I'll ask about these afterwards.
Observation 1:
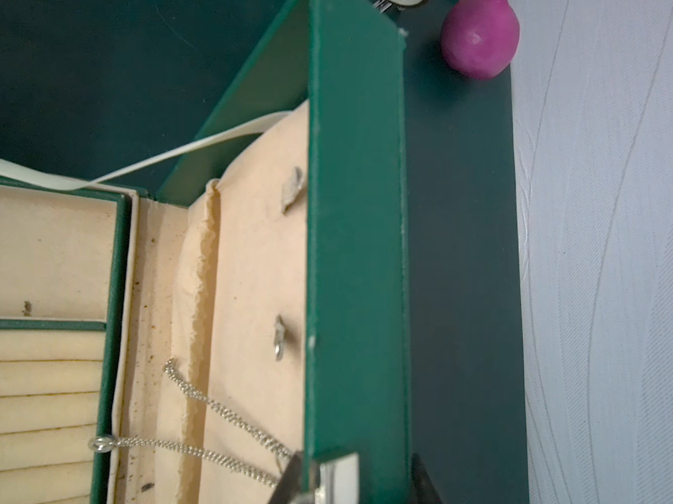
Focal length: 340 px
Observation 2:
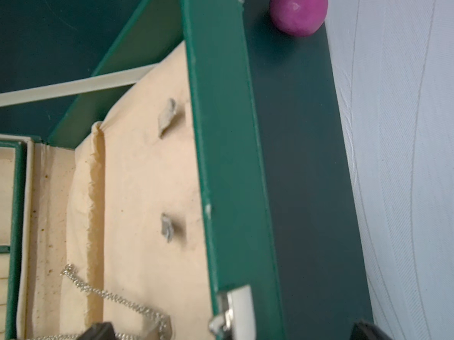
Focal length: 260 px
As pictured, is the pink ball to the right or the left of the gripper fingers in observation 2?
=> right
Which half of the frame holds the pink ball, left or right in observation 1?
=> right
